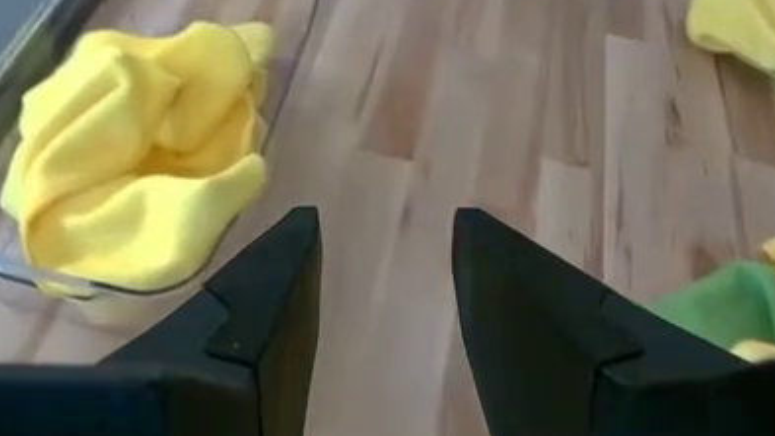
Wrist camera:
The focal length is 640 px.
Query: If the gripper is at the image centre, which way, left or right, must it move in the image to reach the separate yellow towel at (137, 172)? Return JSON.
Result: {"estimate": "left"}
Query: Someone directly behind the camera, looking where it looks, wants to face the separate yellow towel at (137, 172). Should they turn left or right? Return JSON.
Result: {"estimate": "left"}
